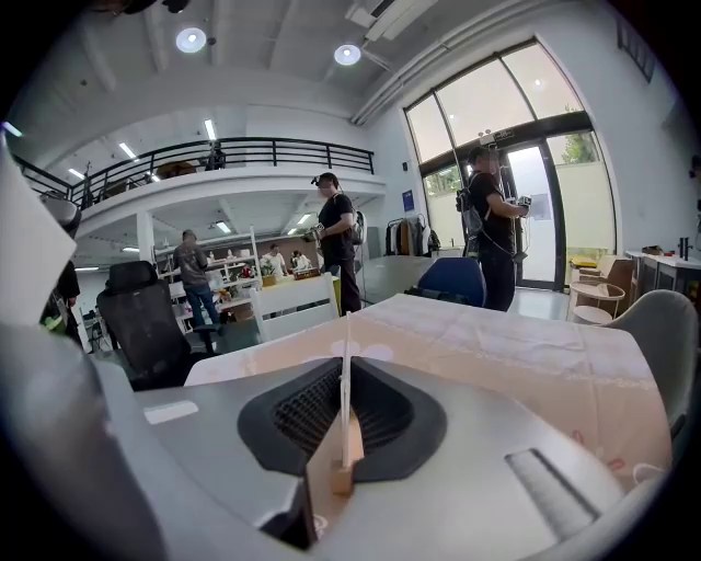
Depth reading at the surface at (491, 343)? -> Around 0.25 metres.
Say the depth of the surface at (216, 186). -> Depth: 2.27 metres.
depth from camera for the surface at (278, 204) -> The camera is 4.14 metres from the surface at (278, 204).
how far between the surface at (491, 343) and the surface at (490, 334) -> About 0.03 metres, straight-line.
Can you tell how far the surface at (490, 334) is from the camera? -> 0.28 metres or so.
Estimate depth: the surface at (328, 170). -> The camera is 3.25 metres from the surface at (328, 170).
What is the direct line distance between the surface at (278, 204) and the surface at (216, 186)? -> Approximately 1.96 metres.
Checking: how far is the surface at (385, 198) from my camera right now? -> That's 4.12 metres.
